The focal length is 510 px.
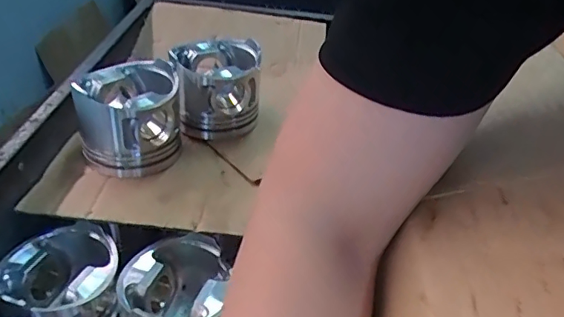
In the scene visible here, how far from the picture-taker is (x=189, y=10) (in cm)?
91.2

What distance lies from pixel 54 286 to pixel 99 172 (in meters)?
0.130

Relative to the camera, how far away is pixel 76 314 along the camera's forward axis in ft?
1.520

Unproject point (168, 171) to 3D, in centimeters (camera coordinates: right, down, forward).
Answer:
(-13.1, 1.5, 59.4)

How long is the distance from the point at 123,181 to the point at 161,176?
1.66 inches

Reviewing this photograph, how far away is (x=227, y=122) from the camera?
64.8 centimetres

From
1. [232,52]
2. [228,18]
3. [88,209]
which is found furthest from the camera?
[228,18]

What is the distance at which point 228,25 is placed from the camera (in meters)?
0.885

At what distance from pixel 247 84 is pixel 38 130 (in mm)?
243

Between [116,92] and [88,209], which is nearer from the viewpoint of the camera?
[88,209]

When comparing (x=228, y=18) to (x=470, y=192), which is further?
(x=228, y=18)

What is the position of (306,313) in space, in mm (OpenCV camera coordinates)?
(11, 73, 241)

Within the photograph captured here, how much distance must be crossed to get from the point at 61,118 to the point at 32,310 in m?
0.249

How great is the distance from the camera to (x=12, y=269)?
0.492 metres

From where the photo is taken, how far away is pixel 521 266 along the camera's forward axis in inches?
9.00

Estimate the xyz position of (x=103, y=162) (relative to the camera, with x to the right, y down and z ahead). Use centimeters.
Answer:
(-20.3, 0.5, 58.5)

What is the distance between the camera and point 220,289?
499mm

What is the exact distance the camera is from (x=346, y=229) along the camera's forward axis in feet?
0.822

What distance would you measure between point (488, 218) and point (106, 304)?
0.392 metres

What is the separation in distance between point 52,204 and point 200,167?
0.165 metres

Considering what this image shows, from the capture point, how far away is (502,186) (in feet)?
0.886

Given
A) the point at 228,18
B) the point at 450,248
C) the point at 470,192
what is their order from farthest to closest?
the point at 228,18, the point at 470,192, the point at 450,248

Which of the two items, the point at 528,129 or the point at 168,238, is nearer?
the point at 528,129
